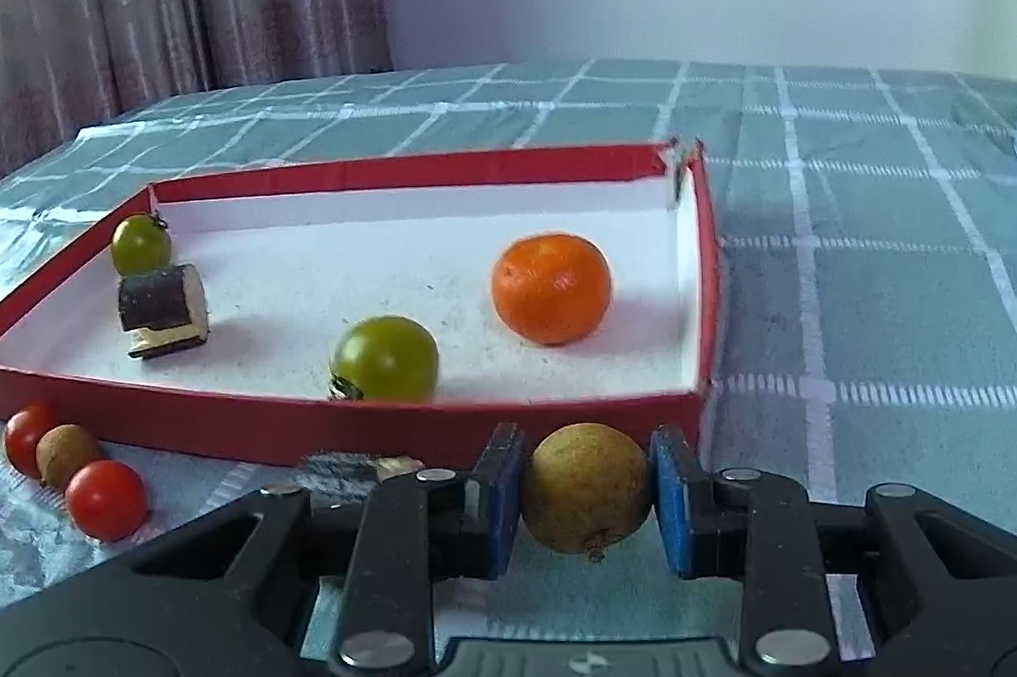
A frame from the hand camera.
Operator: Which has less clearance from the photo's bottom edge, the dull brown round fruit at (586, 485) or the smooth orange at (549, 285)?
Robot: The dull brown round fruit
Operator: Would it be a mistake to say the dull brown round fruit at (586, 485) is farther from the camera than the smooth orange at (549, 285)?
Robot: Yes
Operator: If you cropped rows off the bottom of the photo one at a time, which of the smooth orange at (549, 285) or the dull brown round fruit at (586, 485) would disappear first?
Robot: The dull brown round fruit
